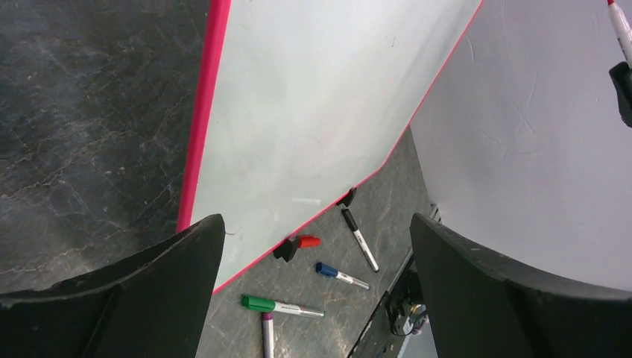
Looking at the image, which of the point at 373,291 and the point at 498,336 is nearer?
the point at 498,336

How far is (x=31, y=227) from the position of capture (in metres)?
0.208

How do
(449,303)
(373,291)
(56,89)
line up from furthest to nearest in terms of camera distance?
1. (373,291)
2. (56,89)
3. (449,303)

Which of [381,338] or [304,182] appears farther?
[381,338]

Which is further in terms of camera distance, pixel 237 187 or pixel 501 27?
pixel 501 27

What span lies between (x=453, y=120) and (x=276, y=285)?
0.613 metres

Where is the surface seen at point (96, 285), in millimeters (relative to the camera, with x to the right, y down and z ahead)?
(-50, 23, 72)

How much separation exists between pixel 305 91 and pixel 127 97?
0.543 ft

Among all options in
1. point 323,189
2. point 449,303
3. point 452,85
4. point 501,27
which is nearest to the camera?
point 449,303

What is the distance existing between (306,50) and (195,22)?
0.705 feet

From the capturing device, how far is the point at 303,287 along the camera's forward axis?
0.413m

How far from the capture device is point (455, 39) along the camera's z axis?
0.417 m

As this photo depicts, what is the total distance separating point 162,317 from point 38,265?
0.186 m

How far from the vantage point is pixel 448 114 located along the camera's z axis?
78.1cm

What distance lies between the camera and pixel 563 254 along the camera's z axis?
77.0 cm

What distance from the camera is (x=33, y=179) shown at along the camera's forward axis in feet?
0.694

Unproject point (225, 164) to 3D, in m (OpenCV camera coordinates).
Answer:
(-0.053, -0.009, 0.178)

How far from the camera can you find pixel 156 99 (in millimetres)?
286

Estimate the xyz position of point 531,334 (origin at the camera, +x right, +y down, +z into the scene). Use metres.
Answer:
(0.043, 0.031, 0.065)

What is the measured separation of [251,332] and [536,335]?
326mm

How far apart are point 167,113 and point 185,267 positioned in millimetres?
229

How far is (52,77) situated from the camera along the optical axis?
227 millimetres

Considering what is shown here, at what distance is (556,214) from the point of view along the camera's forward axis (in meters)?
0.744
